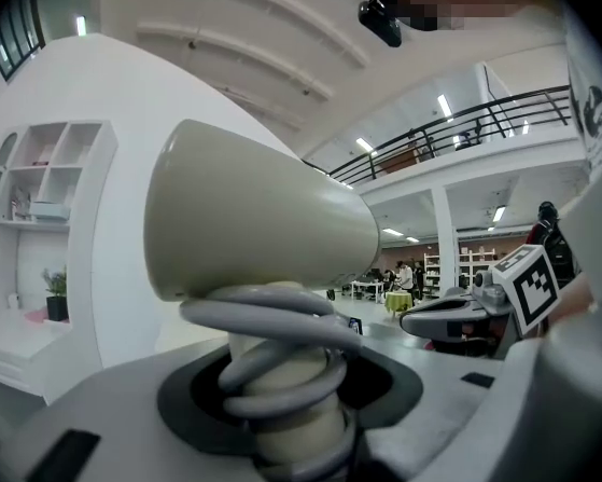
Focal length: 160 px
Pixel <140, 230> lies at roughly 72 cm from the camera.
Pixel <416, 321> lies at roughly 15 cm from the camera.
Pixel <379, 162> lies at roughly 316 cm from the camera.
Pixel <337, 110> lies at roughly 404 cm from the camera.
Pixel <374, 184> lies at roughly 308 cm from the camera.
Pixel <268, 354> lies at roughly 6 cm from the camera.
